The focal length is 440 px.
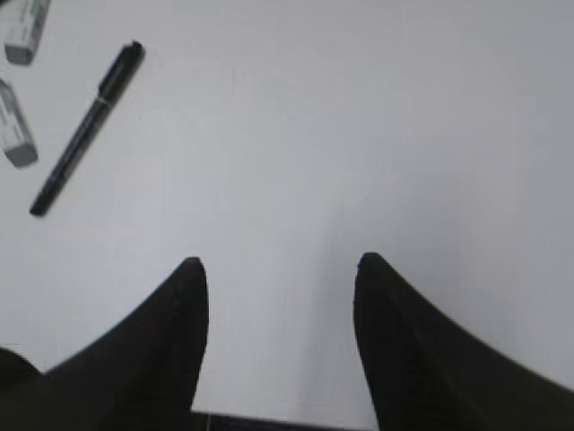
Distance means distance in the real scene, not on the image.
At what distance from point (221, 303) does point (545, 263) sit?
0.219 meters

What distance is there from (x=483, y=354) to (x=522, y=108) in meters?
0.286

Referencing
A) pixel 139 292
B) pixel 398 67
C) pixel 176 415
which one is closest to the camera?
pixel 176 415

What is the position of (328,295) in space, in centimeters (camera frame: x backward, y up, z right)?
(-29.0, -6.3, 2.6)

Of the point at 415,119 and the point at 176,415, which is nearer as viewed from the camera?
the point at 176,415

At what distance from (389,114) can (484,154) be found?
0.071 m

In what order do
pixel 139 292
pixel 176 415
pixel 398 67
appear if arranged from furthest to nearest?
1. pixel 398 67
2. pixel 139 292
3. pixel 176 415

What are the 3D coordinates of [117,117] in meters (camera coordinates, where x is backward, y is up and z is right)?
(-0.296, 0.055, -0.115)

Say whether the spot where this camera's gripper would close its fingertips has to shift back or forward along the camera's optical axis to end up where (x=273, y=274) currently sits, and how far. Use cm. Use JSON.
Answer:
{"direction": "forward", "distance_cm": 16.8}

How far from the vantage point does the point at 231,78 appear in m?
0.304

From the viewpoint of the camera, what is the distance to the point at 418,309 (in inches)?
3.54

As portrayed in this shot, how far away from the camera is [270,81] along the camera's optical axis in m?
0.305

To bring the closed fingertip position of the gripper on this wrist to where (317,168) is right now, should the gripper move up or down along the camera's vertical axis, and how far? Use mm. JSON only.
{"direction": "up", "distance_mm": 47}

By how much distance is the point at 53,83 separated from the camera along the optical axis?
0.297 m

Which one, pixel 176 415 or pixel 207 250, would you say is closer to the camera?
pixel 176 415

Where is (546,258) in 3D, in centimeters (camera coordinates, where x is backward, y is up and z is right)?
(-30.1, -4.0, 17.5)

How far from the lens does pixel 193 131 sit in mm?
298

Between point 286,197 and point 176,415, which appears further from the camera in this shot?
point 286,197

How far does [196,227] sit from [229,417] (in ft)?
0.397

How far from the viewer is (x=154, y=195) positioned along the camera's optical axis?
0.956 feet

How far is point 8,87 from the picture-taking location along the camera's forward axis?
0.292 m

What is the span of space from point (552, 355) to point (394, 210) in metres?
0.141

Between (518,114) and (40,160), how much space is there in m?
0.326

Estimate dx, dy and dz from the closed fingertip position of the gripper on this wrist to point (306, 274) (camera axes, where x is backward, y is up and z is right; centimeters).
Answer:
(-17.0, -2.4, 1.3)

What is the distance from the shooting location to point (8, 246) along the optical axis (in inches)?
11.11

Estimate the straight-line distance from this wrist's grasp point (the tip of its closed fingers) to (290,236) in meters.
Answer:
0.172

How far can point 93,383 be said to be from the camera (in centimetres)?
6.6
